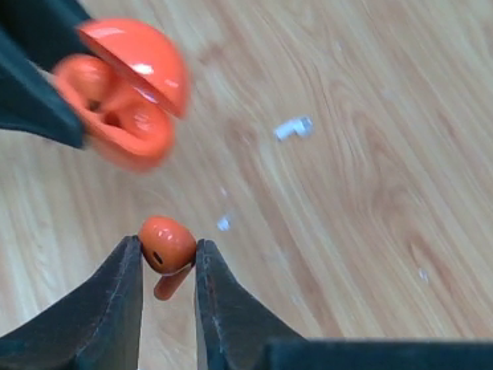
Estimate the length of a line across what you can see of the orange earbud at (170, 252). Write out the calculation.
Real size ≈ 2.0 cm
Edges: (161, 217), (180, 285)
Size in the image = √((180 - 161)² + (285 - 217)²) = 71 px
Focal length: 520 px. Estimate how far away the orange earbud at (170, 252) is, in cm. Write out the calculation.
Distance from the camera = focal length × real size / size in the image = 520 × 2.0 / 71 = 14.6 cm
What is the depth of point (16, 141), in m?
0.46
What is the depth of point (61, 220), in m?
0.43
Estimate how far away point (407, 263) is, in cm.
40.4
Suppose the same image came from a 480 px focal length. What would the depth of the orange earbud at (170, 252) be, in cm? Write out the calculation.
Distance from the camera = focal length × real size / size in the image = 480 × 2.0 / 71 = 13.5 cm
